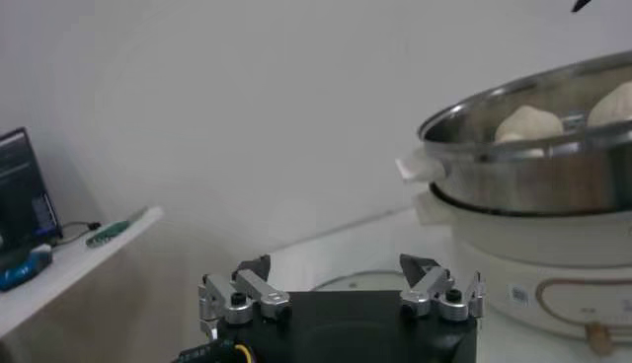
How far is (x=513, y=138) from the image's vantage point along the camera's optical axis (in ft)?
1.348

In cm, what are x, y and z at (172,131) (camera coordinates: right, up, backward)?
(-32.7, 11.8, -71.9)

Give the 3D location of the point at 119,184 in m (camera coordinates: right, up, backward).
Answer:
(-0.475, -0.001, -0.768)

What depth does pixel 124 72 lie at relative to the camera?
27.05 inches

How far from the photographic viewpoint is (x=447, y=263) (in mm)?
503

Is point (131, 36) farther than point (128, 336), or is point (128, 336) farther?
point (128, 336)

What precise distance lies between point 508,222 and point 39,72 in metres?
0.926

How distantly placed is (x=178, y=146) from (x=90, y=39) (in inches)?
10.86

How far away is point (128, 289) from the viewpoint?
2.804 feet

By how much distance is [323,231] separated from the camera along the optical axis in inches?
30.11

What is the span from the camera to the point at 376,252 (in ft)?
2.005

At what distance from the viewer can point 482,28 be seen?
0.609 meters

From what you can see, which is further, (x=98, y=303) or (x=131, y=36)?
(x=98, y=303)

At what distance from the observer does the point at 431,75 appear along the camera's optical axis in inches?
25.32

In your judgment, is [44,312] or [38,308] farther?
[44,312]

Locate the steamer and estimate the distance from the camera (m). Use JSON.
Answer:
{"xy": [532, 168], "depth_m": 0.269}

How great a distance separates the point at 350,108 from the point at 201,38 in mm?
333

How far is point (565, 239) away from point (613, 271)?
0.046 m
